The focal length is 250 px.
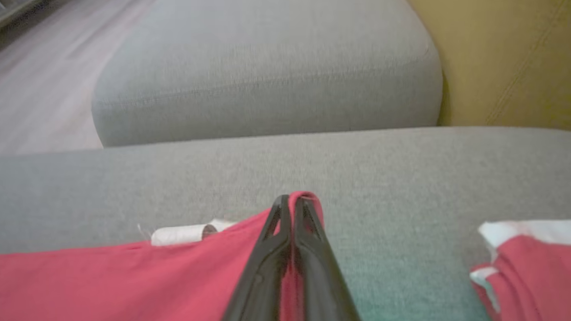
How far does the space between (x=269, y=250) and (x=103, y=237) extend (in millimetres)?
148

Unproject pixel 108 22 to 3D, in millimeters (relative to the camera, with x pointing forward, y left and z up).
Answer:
(1628, 1109, 867)

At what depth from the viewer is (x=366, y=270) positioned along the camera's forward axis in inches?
5.05

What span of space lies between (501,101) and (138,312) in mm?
396

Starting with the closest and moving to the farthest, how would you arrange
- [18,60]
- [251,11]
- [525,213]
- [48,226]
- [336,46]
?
[525,213] < [48,226] < [336,46] < [251,11] < [18,60]

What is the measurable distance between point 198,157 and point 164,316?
134 mm

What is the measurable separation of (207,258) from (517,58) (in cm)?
35.1

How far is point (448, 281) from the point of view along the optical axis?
119 mm

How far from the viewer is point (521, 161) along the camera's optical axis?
0.578 feet

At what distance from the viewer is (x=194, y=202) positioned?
0.579 ft

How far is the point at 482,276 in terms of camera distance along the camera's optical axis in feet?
0.317

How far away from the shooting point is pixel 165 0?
53.6cm

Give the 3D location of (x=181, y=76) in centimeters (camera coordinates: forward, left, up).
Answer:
(35.9, 14.4, 11.6)

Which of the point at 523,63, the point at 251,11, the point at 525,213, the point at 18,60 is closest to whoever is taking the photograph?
the point at 525,213

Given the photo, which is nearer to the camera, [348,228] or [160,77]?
[348,228]

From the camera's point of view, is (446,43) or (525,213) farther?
(446,43)

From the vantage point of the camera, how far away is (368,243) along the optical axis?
0.456 feet

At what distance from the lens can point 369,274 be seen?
12.7 centimetres

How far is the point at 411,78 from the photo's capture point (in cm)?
33.8

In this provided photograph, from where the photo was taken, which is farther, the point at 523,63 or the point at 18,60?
the point at 18,60

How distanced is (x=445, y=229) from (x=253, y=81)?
0.283m

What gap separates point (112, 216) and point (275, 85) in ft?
0.792

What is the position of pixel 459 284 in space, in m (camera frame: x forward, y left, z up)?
(0.118, -0.087, -0.062)
